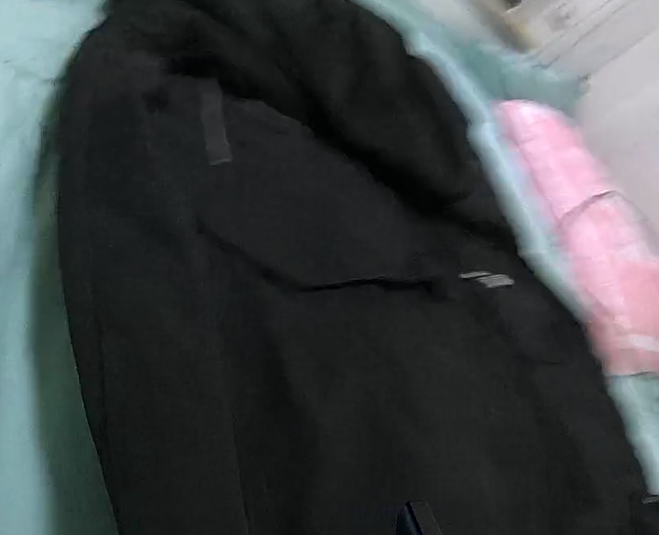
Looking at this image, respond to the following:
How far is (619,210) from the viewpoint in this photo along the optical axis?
0.91 meters

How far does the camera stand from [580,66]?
47.85 inches

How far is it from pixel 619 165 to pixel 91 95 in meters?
1.40

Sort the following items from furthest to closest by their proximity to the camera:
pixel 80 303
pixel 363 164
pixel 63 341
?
pixel 363 164 > pixel 63 341 > pixel 80 303

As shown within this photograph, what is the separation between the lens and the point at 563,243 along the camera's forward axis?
2.822 feet

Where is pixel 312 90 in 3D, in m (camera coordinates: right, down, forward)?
(-0.009, -0.107, 0.287)

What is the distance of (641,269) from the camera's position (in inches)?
31.81

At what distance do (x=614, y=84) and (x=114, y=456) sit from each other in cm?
150.2

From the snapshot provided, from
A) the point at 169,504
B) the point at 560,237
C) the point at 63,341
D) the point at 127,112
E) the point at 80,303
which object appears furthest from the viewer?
the point at 560,237

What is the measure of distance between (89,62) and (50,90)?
2.0cm

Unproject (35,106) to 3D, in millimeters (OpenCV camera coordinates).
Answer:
(-114, -71, 169)

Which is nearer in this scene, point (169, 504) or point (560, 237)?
point (169, 504)

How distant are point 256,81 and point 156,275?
176mm

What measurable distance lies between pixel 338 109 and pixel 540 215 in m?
0.70

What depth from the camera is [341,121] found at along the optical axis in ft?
0.96

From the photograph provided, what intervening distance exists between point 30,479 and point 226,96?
20.6 centimetres

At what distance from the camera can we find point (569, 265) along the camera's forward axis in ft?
2.67

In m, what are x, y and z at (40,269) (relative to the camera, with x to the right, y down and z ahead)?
(-0.088, -0.003, 0.137)

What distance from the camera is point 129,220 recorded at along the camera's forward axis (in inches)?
5.12

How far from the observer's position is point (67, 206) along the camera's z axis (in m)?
0.13

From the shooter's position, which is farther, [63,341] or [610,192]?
[610,192]

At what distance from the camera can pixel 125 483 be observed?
0.08 meters

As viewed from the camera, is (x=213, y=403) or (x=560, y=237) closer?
(x=213, y=403)
